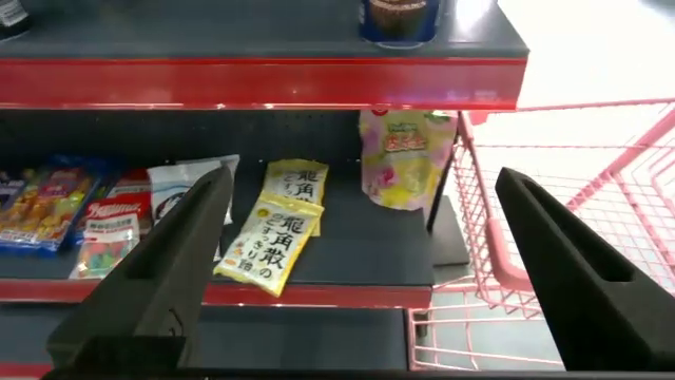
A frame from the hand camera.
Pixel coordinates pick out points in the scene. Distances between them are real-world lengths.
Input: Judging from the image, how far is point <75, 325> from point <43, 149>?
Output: 97 cm.
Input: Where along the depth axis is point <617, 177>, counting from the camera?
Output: 68 cm.
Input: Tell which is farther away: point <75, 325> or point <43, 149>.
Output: Point <43, 149>.
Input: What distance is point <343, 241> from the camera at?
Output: 68 cm.
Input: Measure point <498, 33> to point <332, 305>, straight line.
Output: 50 cm.
